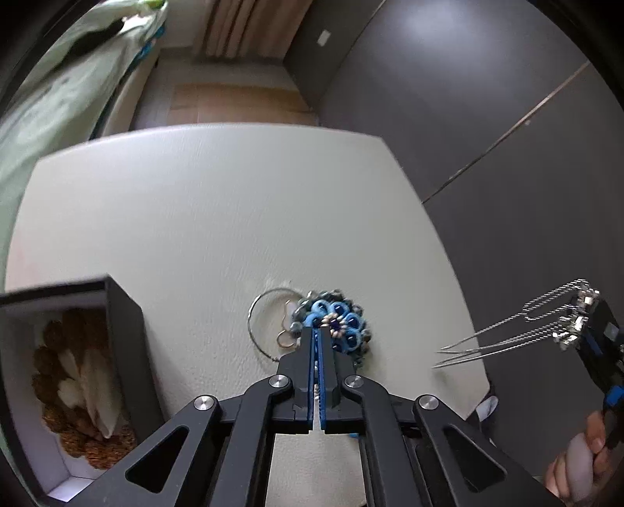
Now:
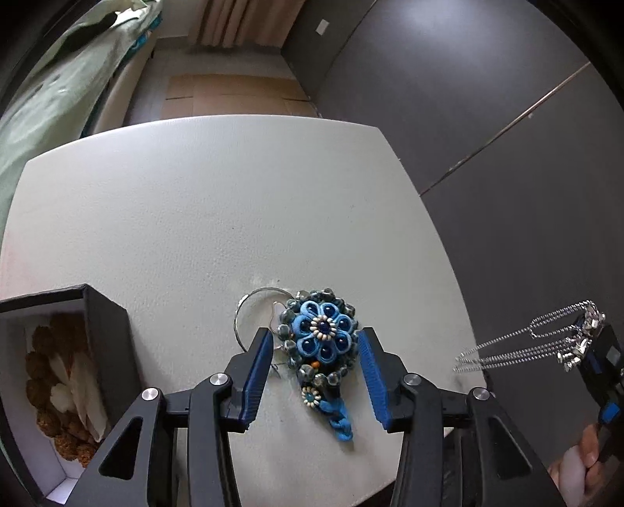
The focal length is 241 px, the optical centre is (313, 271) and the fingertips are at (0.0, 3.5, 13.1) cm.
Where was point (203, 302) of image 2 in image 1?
[217, 301]
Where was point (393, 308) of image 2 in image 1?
[398, 308]
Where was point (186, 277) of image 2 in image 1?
[200, 277]
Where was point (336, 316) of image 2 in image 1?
[346, 315]
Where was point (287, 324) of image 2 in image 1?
[299, 322]
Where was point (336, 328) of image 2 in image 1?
[346, 326]
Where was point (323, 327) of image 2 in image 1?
[334, 324]
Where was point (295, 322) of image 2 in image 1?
[307, 320]
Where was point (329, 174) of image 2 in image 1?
[335, 184]
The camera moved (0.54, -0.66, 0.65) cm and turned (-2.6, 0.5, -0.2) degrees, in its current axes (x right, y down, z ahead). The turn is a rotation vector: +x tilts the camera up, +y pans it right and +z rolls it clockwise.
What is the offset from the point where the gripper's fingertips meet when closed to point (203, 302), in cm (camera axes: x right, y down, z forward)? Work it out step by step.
In image 1: (217, 301)
Lens distortion: too large to triangulate
Depth by eye ≈ 13.6 cm
Right of the camera ≈ -6.7 cm
Down from the camera ≈ 1.9 cm
From the fingertips = (right, down, depth) − fingertips = (-6.7, 1.9, 13.6) − (0.0, 3.5, 13.1) = (-6.7, -1.6, 0.5) cm
Between the fingers? no
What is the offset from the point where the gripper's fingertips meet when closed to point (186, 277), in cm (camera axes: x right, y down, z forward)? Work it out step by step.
In image 1: (200, 277)
Lens distortion: too large to triangulate
Depth by eye ≈ 13.6 cm
Right of the camera ≈ -8.0 cm
Down from the camera ≈ 0.4 cm
From the fingertips = (right, down, depth) − fingertips = (-8.0, 0.4, 13.6) − (0.0, 3.5, 13.1) = (-8.0, -3.1, 0.5) cm
Between the fingers? no
